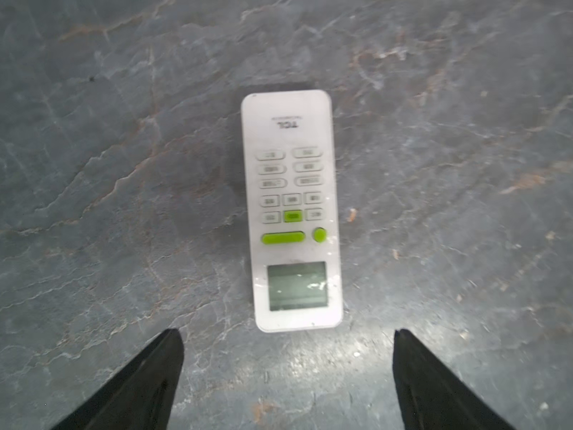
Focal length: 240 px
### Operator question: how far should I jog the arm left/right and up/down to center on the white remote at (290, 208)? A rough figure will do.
right 1 cm / up 2 cm

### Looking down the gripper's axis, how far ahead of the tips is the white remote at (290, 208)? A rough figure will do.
8 cm

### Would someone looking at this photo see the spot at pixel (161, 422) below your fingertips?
yes

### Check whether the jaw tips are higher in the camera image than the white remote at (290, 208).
no

